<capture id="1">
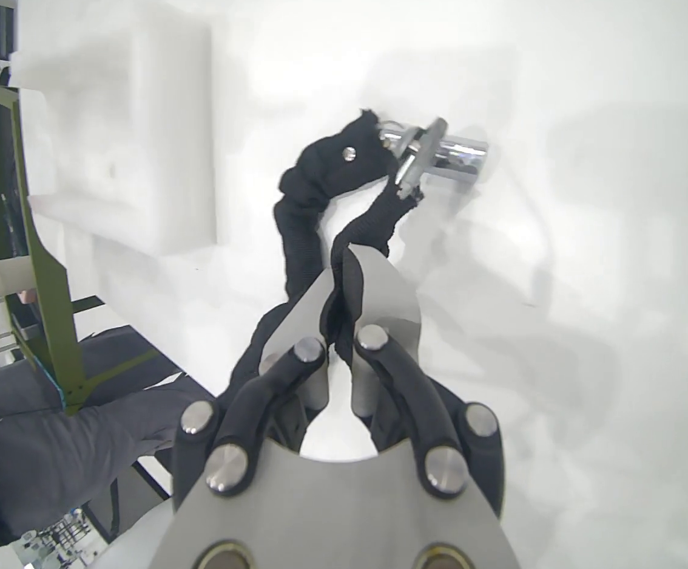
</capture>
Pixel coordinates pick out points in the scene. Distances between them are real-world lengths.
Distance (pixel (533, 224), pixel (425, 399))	10.7 cm
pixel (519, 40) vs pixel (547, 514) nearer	pixel (519, 40)
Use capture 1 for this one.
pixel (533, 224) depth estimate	13.2 cm
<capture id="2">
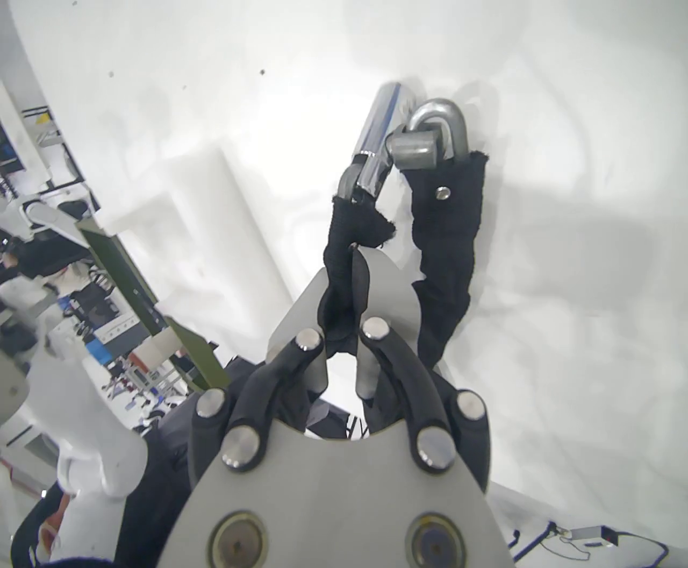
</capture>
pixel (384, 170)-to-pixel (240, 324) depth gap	13.0 cm
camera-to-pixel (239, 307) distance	22.1 cm
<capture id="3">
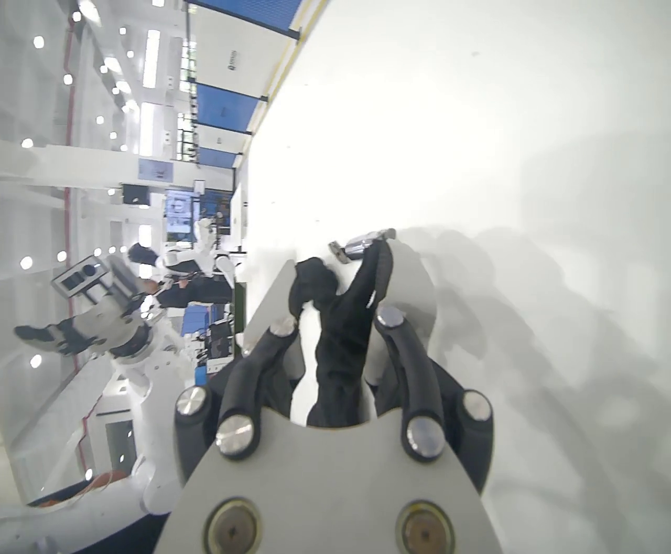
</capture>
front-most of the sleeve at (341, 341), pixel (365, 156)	the sleeve at (341, 341)
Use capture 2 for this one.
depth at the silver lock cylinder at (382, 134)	10.4 cm
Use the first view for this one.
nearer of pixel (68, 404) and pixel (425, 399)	pixel (425, 399)
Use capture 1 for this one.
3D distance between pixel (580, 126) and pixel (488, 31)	5.7 cm
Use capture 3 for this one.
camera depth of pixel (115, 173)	455.0 cm
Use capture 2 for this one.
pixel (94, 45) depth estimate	21.1 cm
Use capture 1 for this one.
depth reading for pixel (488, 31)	11.6 cm
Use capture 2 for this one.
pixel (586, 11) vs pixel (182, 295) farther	pixel (182, 295)
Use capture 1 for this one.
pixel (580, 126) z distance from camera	11.3 cm
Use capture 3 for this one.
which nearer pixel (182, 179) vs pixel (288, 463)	pixel (288, 463)
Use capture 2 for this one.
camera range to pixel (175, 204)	18.4 cm
